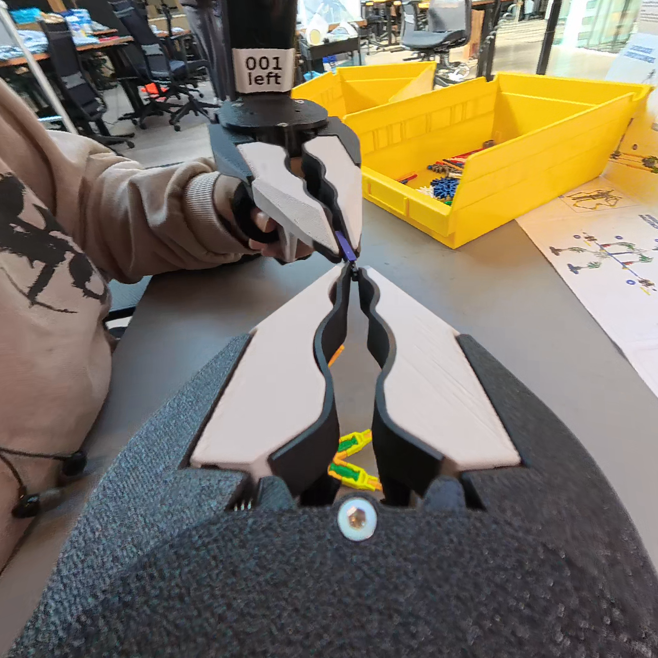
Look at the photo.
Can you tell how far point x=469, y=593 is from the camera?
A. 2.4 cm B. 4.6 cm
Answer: B. 4.6 cm
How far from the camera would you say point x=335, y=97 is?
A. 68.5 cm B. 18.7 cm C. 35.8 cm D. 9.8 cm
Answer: A. 68.5 cm
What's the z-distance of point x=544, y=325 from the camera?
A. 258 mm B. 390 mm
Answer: A. 258 mm
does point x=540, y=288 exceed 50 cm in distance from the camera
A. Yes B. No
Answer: B. No
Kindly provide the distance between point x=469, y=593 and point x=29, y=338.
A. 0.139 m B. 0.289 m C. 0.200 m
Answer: B. 0.289 m
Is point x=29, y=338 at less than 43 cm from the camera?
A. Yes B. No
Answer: A. Yes
